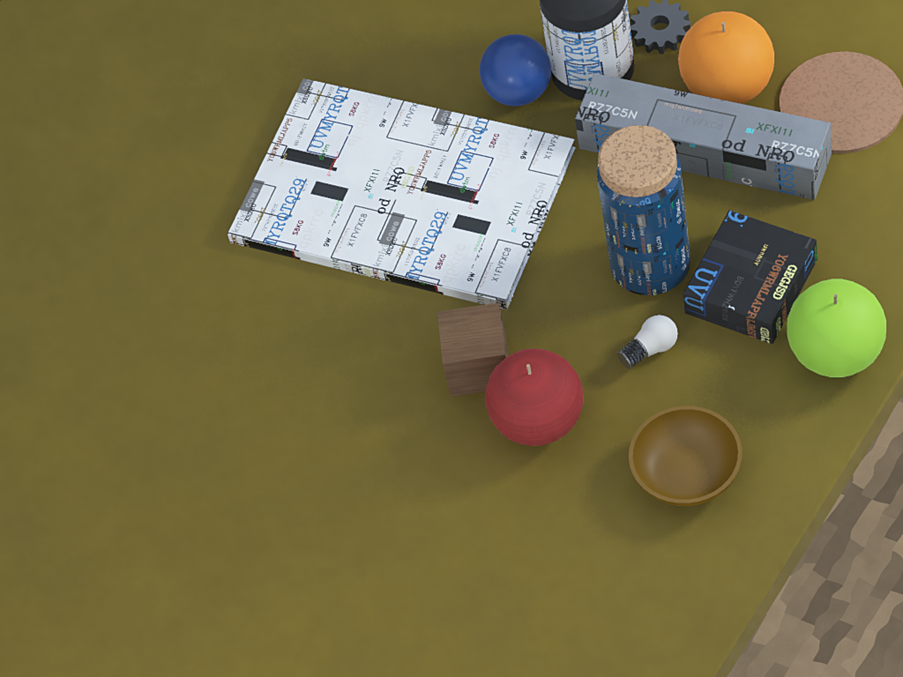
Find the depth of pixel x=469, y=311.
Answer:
approximately 2.25 m
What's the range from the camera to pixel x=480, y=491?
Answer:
approximately 2.22 m
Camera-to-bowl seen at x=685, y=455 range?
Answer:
approximately 2.21 m
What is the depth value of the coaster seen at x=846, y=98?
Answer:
approximately 2.37 m
